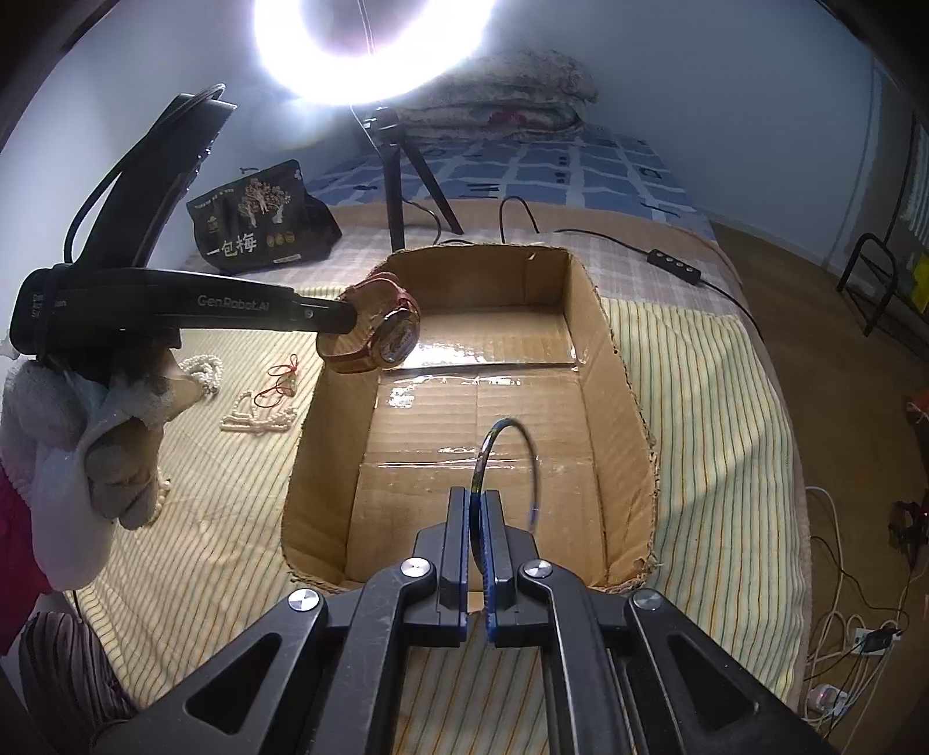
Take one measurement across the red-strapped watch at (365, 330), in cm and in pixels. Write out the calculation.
Real size ≈ 5.7 cm
Edge pixels: (326, 362), (411, 296)
Apparent size = sqrt((411 - 326)^2 + (362 - 296)^2) = 108 px
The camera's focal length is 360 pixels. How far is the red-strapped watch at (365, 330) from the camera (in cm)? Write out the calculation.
Depth = focal length * real size / apparent size = 360 * 5.7 / 108 = 19.0 cm
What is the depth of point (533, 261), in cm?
28.7
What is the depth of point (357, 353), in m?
0.178
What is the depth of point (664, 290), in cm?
34.0
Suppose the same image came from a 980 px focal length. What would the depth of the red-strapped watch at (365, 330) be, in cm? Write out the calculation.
Depth = focal length * real size / apparent size = 980 * 5.7 / 108 = 51.7 cm
